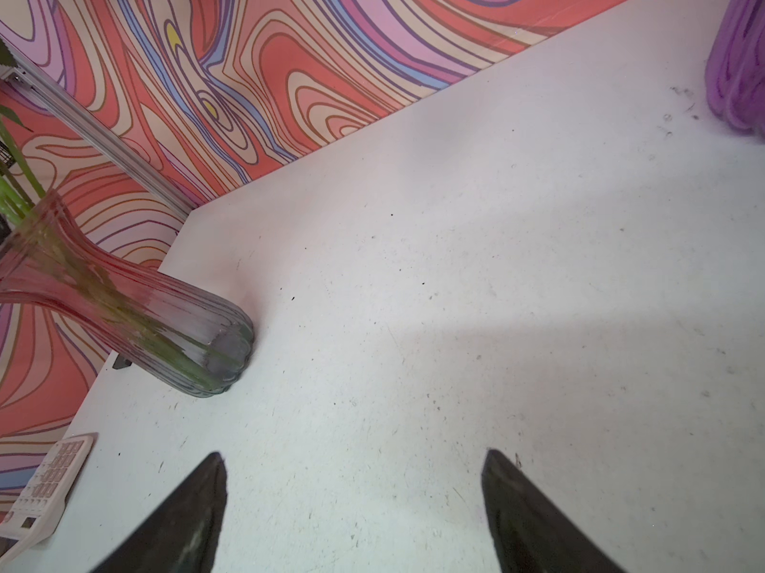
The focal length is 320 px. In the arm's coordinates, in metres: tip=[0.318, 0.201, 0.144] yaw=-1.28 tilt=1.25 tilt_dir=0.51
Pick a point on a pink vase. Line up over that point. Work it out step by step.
Pink vase: pixel (183, 333)
Where the gripper would land: (473, 520)
Offset right in the picture ≈ -0.217 m
Offset up in the picture ≈ 0.148 m
Picture right, in the arm's axes = (cos(yaw), sin(yaw)) = (cos(-1.28), sin(-1.28)) = (0.287, -0.958)
Picture up, in the arm's axes = (-sin(yaw), cos(yaw)) = (0.958, 0.287)
Move = offset right × picture right + offset up × picture up = -0.217 × (0.287, -0.958) + 0.148 × (0.958, 0.287) = (0.080, 0.250) m
Goal = tip + move = (0.318, 0.201) + (0.080, 0.250) = (0.398, 0.451) m
Distance to move = √(0.080² + 0.250²) = 0.262 m
Lined up to begin with (within 0.02 m)? 0.262 ≥ 0.02, so no
